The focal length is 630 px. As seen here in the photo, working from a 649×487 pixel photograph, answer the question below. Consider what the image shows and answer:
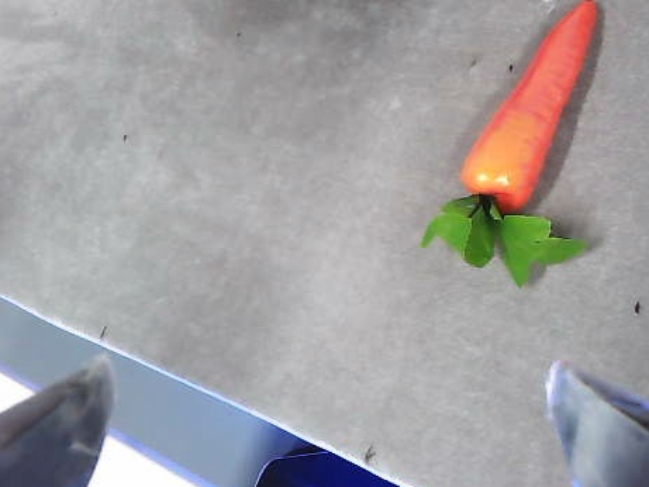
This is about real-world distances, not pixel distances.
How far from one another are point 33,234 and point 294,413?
28.4cm

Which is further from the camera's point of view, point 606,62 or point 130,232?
point 130,232

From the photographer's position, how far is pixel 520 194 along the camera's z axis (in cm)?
34.3

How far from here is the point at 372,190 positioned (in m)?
0.41

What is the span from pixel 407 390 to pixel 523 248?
10.3cm

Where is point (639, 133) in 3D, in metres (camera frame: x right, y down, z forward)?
(0.175, -0.061, 0.353)

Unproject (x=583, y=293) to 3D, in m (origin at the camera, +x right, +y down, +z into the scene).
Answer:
(0.139, 0.027, 0.338)

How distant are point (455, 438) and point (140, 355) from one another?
0.23 metres

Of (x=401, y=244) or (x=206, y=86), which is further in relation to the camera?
(x=206, y=86)

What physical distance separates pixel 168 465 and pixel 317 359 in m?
0.12

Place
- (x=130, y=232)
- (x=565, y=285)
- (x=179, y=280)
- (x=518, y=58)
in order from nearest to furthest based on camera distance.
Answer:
(x=565, y=285) < (x=518, y=58) < (x=179, y=280) < (x=130, y=232)

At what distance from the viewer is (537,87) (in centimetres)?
35.8

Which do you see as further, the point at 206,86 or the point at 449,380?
the point at 206,86

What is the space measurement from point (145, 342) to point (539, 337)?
26.3 centimetres

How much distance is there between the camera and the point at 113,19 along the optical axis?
572 millimetres

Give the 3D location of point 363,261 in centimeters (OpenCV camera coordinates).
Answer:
(2.5, 1.1, 39.7)

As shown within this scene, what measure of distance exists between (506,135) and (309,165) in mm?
141

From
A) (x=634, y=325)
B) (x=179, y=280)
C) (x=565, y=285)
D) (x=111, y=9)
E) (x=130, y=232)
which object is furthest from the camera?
(x=111, y=9)

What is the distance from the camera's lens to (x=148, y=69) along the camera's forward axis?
0.53 meters

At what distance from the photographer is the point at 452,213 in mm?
335

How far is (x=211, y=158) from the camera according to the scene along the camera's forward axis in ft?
1.55

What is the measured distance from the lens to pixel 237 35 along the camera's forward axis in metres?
0.50

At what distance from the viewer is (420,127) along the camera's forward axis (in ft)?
1.35
